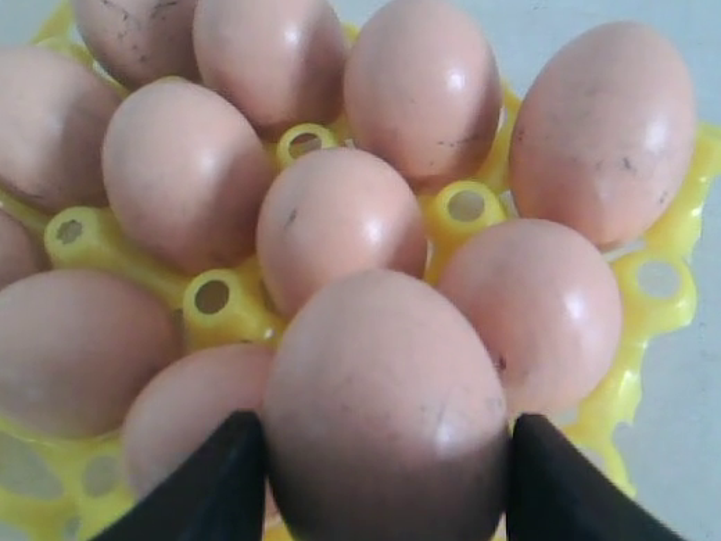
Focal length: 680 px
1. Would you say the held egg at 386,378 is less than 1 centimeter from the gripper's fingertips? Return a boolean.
False
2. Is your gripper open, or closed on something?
Closed on an egg
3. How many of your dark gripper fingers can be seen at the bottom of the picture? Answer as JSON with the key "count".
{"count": 2}
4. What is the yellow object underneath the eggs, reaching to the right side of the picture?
It is a yellow plastic egg tray.
